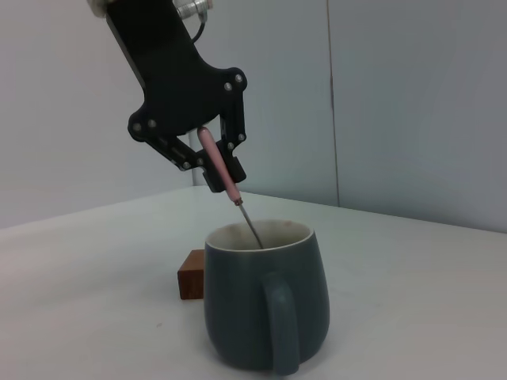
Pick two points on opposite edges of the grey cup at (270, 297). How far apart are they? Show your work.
Physical size ≈ 8.7 cm
Endpoints: (203, 297), (328, 297)
Size in the image = 328 − 203 = 125 px
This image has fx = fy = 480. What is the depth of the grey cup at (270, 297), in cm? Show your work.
Distance from the camera = focal length × physical size ÷ size in the image = 480 × 8.7 ÷ 125 = 33.4 cm
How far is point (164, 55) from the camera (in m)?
0.321
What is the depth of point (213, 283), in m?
0.326
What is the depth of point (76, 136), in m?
0.871
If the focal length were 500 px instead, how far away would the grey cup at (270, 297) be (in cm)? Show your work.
Distance from the camera = focal length × physical size ÷ size in the image = 500 × 8.7 ÷ 125 = 34.8 cm
